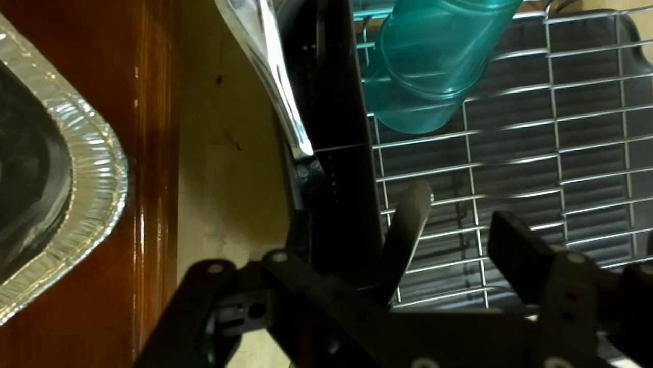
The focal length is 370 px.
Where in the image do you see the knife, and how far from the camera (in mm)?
(406,232), 179 mm

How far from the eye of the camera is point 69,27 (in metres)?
0.211

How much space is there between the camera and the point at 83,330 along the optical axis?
22.5 centimetres

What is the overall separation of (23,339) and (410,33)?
0.993 ft

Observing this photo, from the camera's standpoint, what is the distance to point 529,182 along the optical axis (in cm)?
37.0

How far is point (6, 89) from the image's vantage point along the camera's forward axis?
19.6cm

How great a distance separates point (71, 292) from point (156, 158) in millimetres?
94

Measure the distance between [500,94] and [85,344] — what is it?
36.2 centimetres

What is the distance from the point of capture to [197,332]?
8.5 cm

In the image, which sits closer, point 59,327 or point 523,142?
point 59,327

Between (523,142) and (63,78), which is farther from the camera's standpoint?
(523,142)

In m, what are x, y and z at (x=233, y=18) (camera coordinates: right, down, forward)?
(-0.042, -0.074, 0.165)

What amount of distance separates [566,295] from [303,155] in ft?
0.544

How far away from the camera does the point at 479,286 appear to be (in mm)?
378

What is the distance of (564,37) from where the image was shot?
1.177ft

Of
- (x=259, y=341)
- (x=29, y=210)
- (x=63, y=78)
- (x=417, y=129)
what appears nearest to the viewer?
(x=63, y=78)

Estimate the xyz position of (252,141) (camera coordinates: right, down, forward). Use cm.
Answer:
(-7.8, -4.5, 38.3)

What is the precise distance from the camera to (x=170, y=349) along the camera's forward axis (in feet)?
0.264
